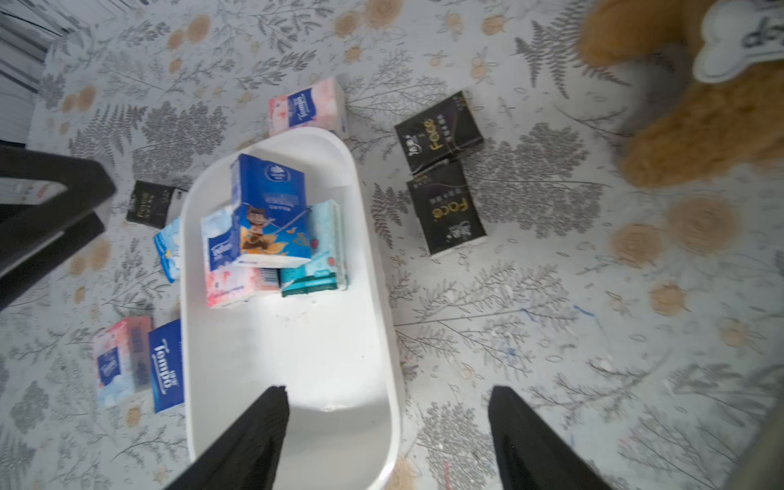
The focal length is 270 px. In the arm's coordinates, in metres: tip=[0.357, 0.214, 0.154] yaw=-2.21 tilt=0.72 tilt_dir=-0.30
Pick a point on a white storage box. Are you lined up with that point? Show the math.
White storage box: pixel (314, 342)
Where the gripper would land, going straight down: (437, 348)
Offset right in the image ≈ -0.110 m
Offset up in the image ≈ 0.000 m
Image right, in the arm's axes = (cos(yaw), sin(yaw)) = (cos(-2.21), sin(-2.21)) = (-0.597, -0.803)
Image up, in the arm's axes = (-sin(yaw), cos(yaw)) = (0.803, -0.597)
Move = offset right × image right + offset up × image up = -0.110 × (-0.597, -0.803) + 0.000 × (0.803, -0.597) = (0.066, 0.088) m
New position = tip + move = (0.357, 0.214) + (0.066, 0.088) = (0.423, 0.302) m
Distance to move = √(0.066² + 0.088²) = 0.110 m
Lined up (within 0.02 m)? 0.110 ≥ 0.02, so no
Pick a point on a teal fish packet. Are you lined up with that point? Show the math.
Teal fish packet: pixel (322, 274)
Where the gripper would land, going straight down: (437, 348)
Offset right in the image ≈ -0.087 m
Offset up in the image ≈ 0.055 m
Image right, in the arm's axes = (cos(yaw), sin(yaw)) = (cos(-2.21), sin(-2.21)) = (-0.597, -0.803)
Image up, in the arm's axes = (-sin(yaw), cos(yaw)) = (0.803, -0.597)
Move = offset right × image right + offset up × image up = -0.087 × (-0.597, -0.803) + 0.055 × (0.803, -0.597) = (0.096, 0.037) m
New position = tip + move = (0.357, 0.214) + (0.096, 0.037) = (0.453, 0.251) m
Distance to move = √(0.096² + 0.037²) = 0.103 m
Lined up (within 0.02 m)? 0.103 ≥ 0.02, so no
